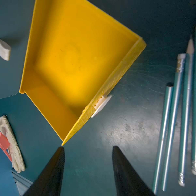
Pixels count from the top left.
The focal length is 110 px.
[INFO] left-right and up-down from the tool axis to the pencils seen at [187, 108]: right 120 mm; up 13 mm
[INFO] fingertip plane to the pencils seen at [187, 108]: 53 mm
